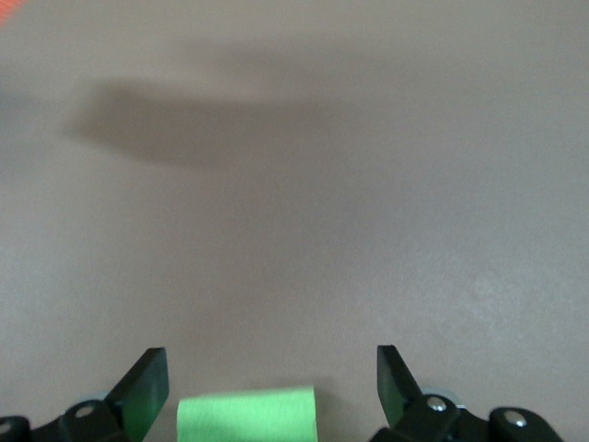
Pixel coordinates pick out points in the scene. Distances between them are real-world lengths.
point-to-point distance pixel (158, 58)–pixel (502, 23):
30.0 cm
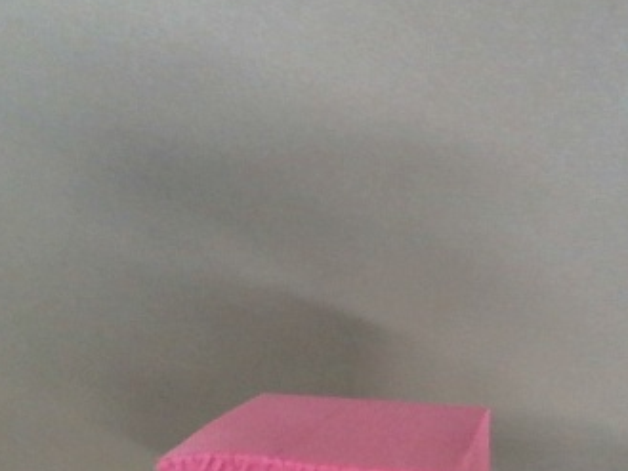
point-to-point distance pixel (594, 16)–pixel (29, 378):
24.4 cm
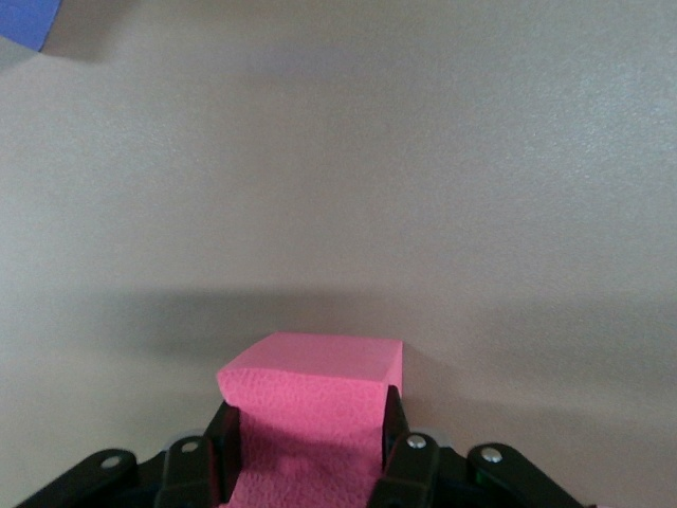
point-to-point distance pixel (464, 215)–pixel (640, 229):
6.5 cm
